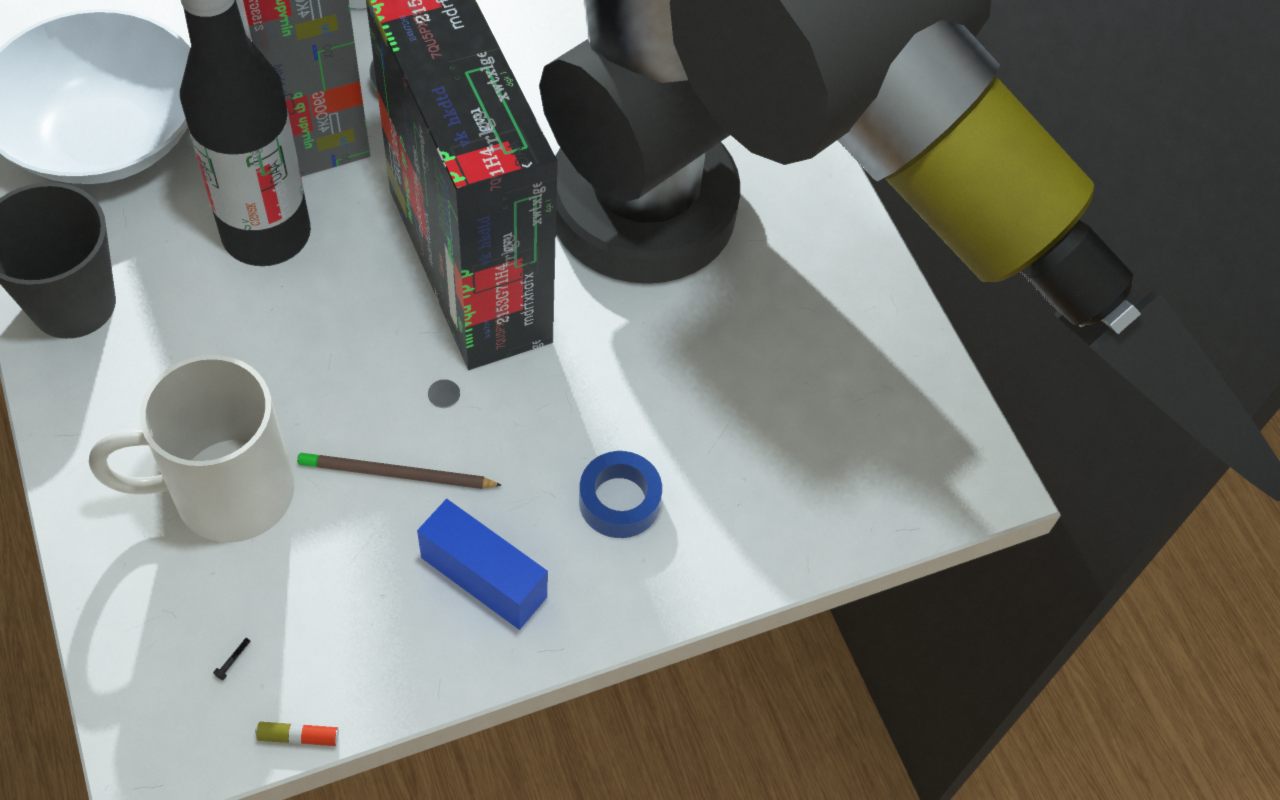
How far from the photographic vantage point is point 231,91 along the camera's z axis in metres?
0.88

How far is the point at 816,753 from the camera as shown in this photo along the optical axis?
1.67 metres

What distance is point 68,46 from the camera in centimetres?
106.3

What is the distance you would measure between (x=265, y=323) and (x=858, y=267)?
0.40 m

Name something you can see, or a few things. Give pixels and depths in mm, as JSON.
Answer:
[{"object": "coin", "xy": [444, 393], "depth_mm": 969}, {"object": "mug", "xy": [205, 428], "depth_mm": 919}]

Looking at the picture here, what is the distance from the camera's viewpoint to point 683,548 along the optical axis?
927 mm

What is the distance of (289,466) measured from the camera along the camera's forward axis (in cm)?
91.5

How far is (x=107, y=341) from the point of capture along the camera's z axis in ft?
3.20

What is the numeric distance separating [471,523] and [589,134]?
0.816 feet

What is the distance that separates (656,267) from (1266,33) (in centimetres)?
39.3

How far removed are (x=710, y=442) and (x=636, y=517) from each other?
3.22 inches

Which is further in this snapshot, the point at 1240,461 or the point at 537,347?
the point at 537,347

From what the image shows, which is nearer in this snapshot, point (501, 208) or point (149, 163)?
point (501, 208)

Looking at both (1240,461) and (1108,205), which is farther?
(1108,205)

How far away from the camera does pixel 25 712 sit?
64.36 inches

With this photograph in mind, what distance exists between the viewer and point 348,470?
934 millimetres

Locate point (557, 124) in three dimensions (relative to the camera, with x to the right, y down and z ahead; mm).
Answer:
(-52, -173, 959)

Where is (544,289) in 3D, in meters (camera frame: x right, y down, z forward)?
(-0.059, -0.068, 0.937)
